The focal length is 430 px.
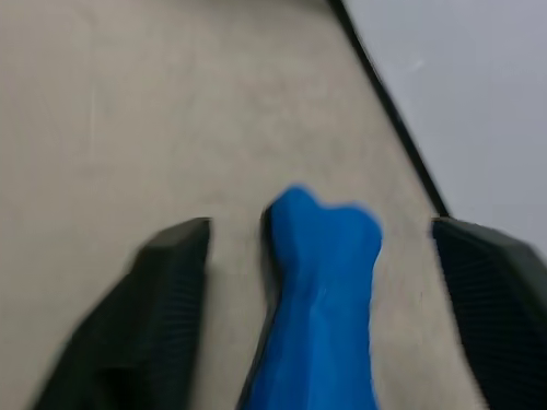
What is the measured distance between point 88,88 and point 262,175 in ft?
0.219

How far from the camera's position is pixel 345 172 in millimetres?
197

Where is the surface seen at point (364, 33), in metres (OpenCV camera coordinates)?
(0.047, -0.088, 0.217)

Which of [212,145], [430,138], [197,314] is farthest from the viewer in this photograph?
[430,138]

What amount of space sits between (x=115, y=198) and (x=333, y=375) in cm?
7.6

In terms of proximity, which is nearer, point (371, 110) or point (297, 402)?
point (297, 402)

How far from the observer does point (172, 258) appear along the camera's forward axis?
0.078 m

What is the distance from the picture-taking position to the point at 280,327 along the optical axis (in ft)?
0.385

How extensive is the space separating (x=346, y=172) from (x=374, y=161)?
23 mm

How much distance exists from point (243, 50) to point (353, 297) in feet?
0.414

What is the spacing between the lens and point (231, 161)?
0.157 m

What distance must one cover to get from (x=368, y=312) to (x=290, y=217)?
0.037m

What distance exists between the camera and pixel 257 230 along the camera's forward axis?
14.9 centimetres

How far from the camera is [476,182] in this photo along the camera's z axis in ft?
0.610

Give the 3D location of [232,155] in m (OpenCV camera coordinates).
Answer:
(-0.015, -0.018, 0.158)

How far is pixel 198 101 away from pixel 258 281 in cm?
7.2

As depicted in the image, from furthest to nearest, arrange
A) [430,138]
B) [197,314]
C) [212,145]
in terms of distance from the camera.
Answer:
[430,138], [212,145], [197,314]

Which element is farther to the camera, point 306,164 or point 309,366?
point 306,164

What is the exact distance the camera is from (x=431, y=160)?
200 mm

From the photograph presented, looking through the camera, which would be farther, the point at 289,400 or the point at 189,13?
the point at 189,13

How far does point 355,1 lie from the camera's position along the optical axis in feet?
0.721

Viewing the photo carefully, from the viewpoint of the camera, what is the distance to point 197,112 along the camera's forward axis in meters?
0.159

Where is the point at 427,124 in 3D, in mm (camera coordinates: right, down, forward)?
(72, -38, 200)
